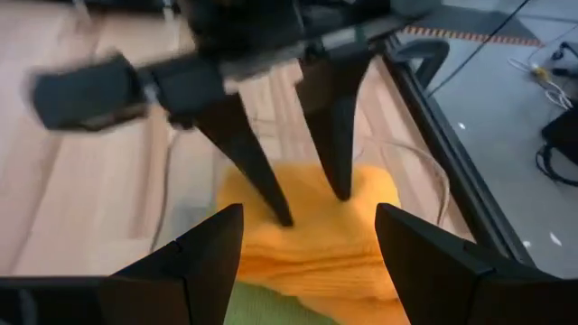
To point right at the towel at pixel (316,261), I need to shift 5 millimeters to the right and 47 millimeters down.
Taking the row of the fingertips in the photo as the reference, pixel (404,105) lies above it.
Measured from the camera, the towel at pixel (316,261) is 156 millimeters away.
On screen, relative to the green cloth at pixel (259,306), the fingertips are higher.
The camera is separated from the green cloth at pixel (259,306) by 215 millimeters.
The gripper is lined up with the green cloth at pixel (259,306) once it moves 30 millimeters to the left and 118 millimeters down.
